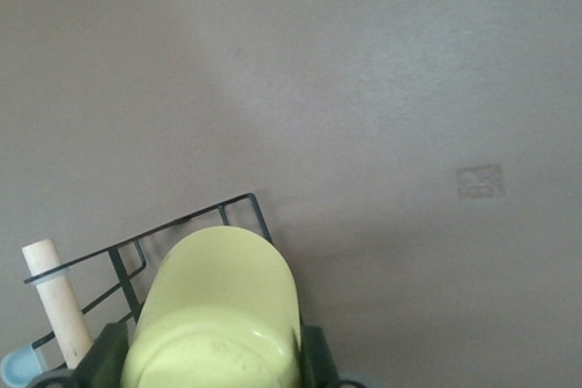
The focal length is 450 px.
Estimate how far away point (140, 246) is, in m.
0.38
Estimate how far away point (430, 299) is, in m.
0.33
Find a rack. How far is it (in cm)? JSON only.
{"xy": [151, 247], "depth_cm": 37.6}
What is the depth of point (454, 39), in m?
0.32
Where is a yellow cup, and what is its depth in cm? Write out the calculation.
Pixel: (211, 362)
Endpoints: (133, 342), (301, 342)
Span in the image = 301 - 133 = 168 px
Real span ≈ 5.3 cm
Distance from the camera = focal length * real span / span in the image = 450 * 5.3 / 168 = 14.2 cm
